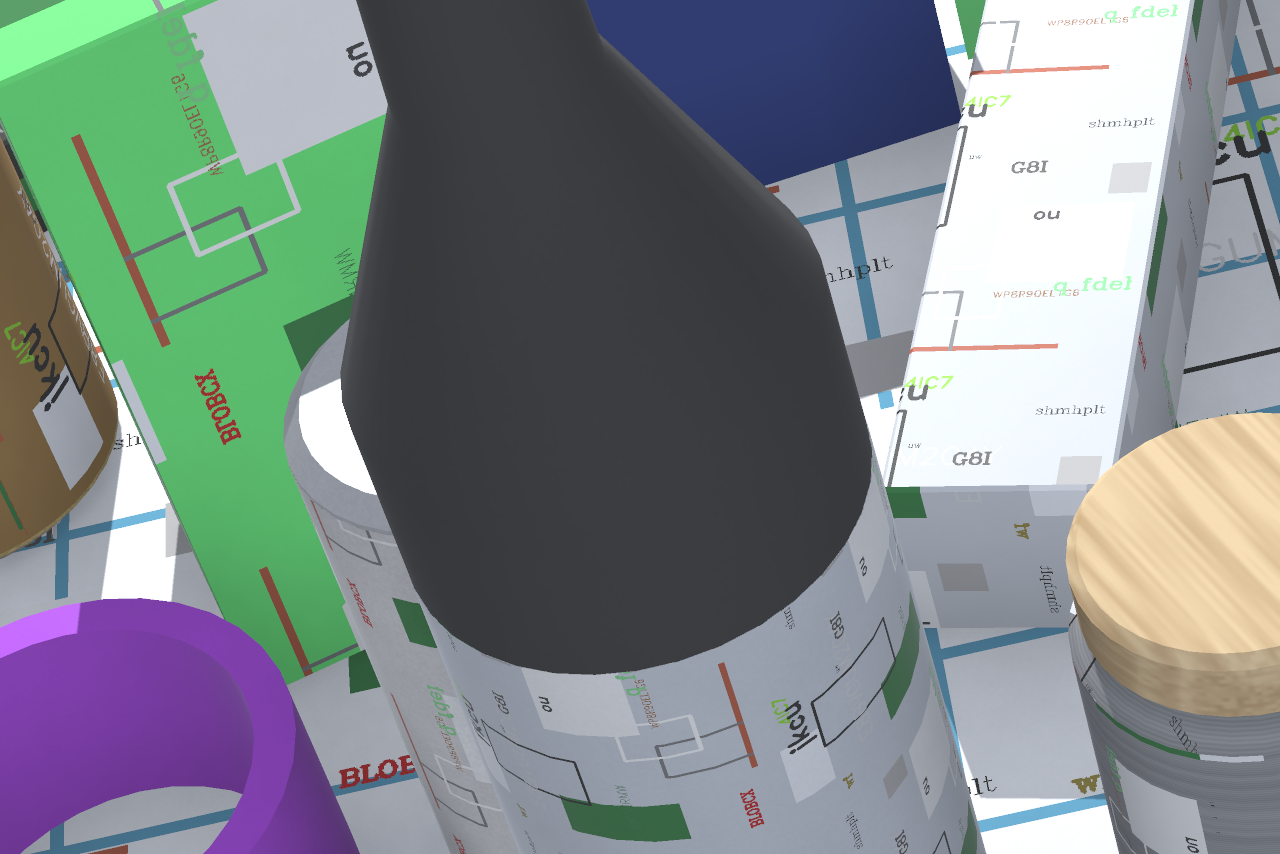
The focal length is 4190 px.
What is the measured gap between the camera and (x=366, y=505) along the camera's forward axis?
716mm

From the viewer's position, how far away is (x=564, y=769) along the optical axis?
2.153 ft

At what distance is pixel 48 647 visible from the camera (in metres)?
0.818

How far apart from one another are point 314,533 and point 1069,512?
0.152m

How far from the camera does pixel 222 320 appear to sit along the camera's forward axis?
0.796 m

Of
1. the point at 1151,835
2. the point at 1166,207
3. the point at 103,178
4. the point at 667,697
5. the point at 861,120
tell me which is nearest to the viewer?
the point at 667,697

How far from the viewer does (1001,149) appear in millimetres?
864

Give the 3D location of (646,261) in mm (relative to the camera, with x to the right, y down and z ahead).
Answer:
(1, -24, 600)

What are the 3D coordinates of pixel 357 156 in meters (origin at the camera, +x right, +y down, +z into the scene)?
(-0.053, -0.051, 0.784)

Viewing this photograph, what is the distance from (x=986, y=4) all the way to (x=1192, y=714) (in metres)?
0.265

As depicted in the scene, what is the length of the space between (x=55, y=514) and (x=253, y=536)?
0.088 metres

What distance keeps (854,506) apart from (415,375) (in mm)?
76

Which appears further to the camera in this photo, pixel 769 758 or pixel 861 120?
pixel 861 120

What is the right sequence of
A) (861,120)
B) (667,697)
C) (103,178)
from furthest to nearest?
(861,120), (103,178), (667,697)

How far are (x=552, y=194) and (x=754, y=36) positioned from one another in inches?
12.63

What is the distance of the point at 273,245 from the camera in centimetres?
79.0

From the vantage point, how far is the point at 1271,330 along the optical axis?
0.867m

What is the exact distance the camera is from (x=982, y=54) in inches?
34.89

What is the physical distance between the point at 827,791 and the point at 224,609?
21.1 centimetres

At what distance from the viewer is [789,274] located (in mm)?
622

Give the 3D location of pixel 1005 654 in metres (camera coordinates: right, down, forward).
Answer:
(0.072, 0.045, 0.821)

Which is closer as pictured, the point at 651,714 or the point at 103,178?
the point at 651,714
